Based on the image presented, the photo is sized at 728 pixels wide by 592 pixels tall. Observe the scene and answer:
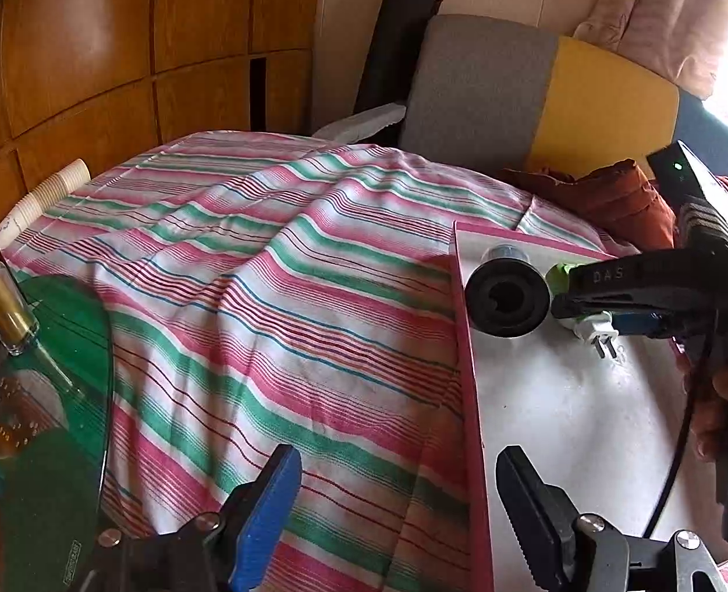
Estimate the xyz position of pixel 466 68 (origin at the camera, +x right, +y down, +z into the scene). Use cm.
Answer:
(26.5, -66.1, 84.0)

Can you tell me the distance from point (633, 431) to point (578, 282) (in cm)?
11.6

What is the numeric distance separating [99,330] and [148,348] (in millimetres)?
81

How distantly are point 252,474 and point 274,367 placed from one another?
0.07m

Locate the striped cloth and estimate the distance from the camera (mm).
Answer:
(261, 309), 258 mm

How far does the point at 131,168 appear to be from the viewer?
1.790 feet

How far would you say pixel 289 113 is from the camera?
121.7cm

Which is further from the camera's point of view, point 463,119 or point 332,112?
point 332,112

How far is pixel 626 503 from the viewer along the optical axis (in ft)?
0.46

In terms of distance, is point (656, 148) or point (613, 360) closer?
point (613, 360)

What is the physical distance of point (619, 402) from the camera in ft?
0.65

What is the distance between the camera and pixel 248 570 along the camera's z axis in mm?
60

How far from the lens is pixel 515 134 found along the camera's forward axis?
868mm

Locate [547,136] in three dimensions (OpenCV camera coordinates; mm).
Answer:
(488, -465, 828)

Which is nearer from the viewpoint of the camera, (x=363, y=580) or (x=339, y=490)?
(x=363, y=580)

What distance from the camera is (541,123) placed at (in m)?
0.82

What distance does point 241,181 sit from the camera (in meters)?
0.41

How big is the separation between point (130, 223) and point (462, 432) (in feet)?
1.41
